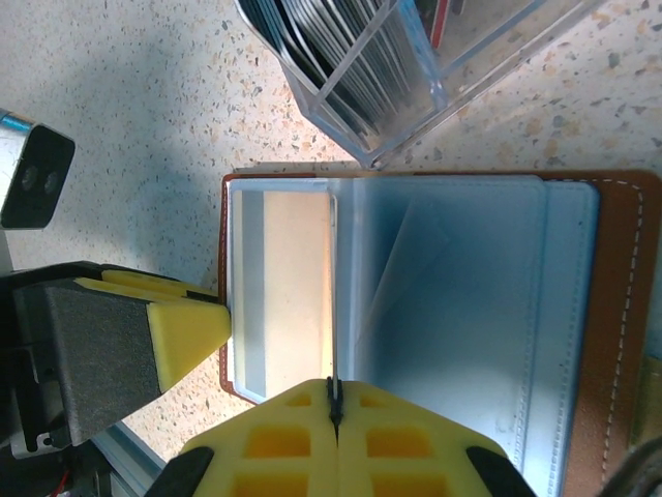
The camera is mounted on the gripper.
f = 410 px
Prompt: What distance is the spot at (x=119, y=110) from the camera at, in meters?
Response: Approximately 0.261 metres.

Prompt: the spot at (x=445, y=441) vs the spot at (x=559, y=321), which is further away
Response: The spot at (x=559, y=321).

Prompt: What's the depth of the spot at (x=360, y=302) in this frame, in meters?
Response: Approximately 0.130 metres.

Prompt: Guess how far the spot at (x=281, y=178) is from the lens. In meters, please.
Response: Approximately 0.154 metres.

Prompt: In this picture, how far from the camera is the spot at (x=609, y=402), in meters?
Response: Approximately 0.091 metres.

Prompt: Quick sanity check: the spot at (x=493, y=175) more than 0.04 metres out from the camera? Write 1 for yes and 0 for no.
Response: 1

